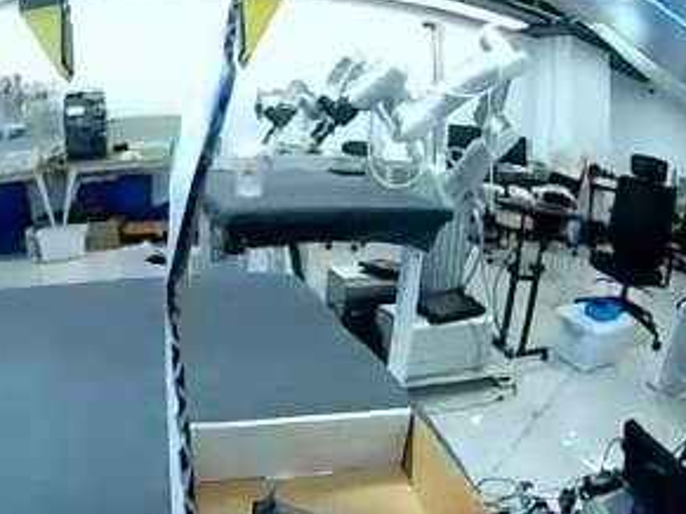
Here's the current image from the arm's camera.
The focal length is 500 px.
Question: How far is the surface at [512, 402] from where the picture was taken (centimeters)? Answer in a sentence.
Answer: The distance from the camera to the surface at [512, 402] is 193.6 centimeters.

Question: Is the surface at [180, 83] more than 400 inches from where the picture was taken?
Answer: nope

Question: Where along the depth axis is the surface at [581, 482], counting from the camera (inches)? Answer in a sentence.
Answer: Looking through the camera, the surface at [581, 482] is about 57.0 inches away.

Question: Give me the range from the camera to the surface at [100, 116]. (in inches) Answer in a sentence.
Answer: The surface at [100, 116] sits 151.7 inches from the camera.

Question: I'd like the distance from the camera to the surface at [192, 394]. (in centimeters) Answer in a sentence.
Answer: From where the picture was taken, the surface at [192, 394] is about 35.8 centimeters away.

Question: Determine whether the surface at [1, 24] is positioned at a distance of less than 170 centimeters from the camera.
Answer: nope

